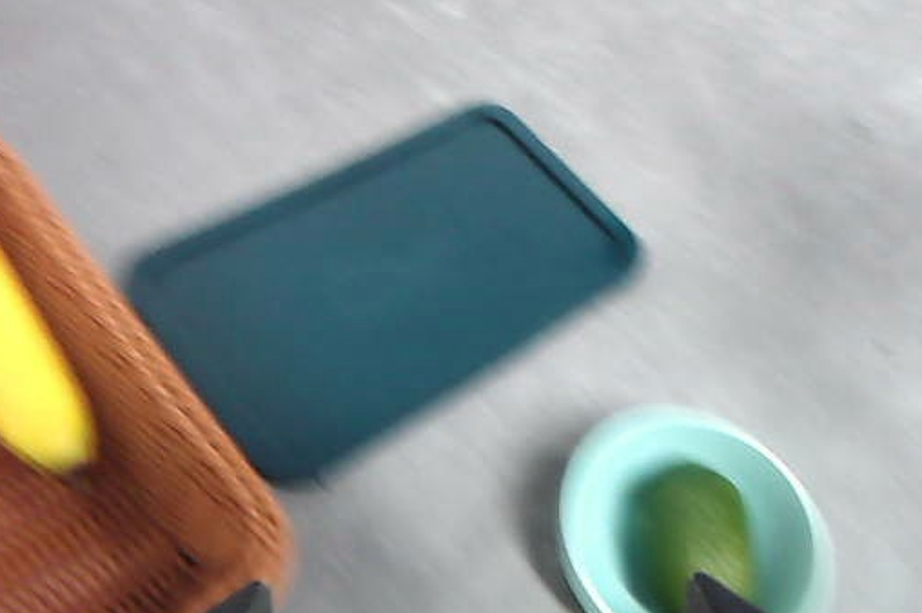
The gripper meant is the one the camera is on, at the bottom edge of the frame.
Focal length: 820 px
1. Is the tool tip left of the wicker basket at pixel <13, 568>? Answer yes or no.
no
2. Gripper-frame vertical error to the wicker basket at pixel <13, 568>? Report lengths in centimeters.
down 11.5 centimeters
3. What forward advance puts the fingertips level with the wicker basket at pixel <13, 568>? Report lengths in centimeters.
19.5 centimeters
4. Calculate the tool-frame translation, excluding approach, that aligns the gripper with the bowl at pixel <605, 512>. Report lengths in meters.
right 0.060 meters, then down 0.123 meters
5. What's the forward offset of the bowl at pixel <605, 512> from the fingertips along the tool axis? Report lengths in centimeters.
26.0 centimeters
